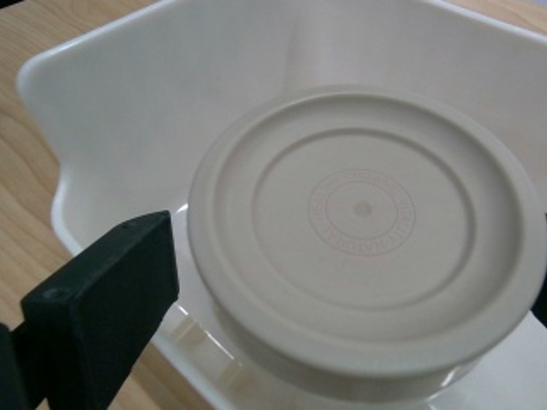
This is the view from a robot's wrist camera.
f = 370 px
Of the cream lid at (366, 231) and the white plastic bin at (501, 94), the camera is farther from the white plastic bin.
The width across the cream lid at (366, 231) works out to 7.4 cm.
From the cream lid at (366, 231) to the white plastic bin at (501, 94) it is 9.5 cm.
